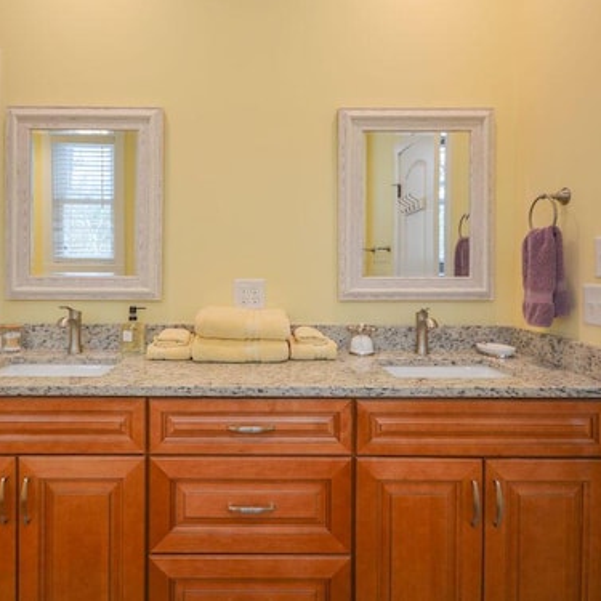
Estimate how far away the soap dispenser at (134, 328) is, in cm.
183.2
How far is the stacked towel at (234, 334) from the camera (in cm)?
165.3
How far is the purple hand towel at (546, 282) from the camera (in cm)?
158.3
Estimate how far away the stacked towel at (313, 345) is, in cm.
168.8
